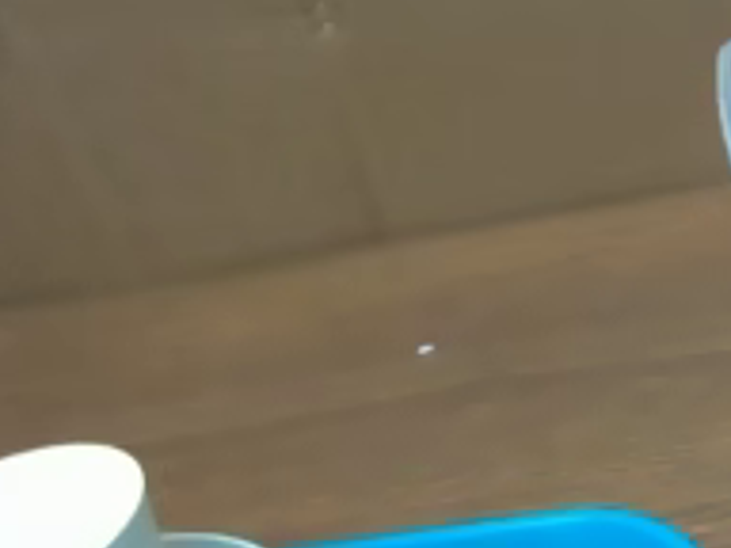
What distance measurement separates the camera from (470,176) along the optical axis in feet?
2.10

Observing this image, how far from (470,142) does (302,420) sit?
18.1 cm

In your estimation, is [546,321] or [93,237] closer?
[546,321]

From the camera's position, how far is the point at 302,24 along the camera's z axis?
61.8cm

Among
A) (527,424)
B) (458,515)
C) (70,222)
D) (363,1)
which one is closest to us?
(458,515)

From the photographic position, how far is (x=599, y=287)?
1.810 ft

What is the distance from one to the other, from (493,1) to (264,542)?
0.28 m

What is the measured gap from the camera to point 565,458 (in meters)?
0.44

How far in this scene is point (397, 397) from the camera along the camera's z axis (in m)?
0.52

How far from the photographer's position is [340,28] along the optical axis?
61.6 centimetres

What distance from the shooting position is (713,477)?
405mm

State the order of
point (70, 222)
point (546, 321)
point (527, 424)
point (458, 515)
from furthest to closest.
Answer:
point (70, 222) → point (546, 321) → point (527, 424) → point (458, 515)

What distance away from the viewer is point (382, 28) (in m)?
0.61

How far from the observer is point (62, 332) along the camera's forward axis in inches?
26.55

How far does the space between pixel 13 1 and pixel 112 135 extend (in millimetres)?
77

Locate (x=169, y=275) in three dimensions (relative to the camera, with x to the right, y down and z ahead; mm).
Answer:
(-99, 0, 701)

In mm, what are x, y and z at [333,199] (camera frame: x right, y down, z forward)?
(-14, -39, 660)

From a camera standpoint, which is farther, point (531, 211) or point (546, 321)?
point (531, 211)

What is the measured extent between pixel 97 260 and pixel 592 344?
30.3cm

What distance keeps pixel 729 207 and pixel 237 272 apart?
26.0cm

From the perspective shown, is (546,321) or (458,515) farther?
(546,321)

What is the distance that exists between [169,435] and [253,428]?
37mm

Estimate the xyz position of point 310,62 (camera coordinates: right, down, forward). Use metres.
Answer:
(-0.025, -0.104, 0.626)
